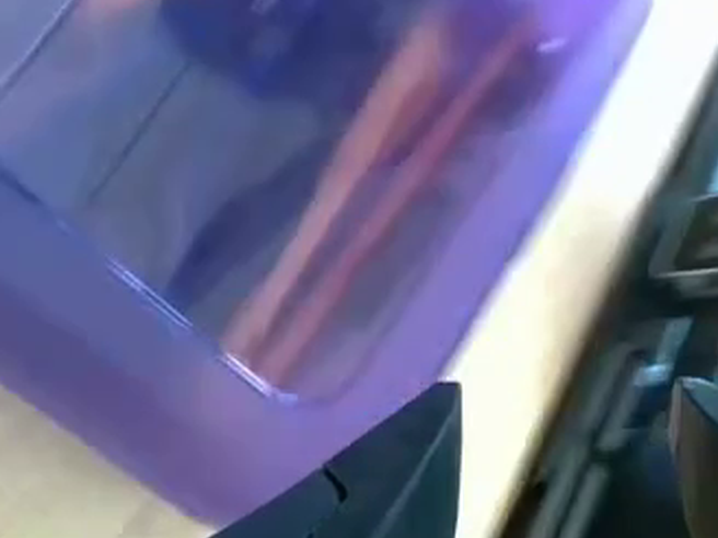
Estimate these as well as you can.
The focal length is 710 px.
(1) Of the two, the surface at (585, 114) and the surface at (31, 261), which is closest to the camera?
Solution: the surface at (31, 261)
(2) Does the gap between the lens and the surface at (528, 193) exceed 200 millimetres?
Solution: yep
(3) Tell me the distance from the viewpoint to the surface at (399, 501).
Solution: 67 millimetres
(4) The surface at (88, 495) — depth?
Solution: 170 millimetres
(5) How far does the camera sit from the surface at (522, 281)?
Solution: 246 millimetres
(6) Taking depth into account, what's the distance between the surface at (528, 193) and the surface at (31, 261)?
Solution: 160 millimetres
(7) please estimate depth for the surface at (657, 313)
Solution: 261 millimetres
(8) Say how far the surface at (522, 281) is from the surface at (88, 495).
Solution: 148 millimetres
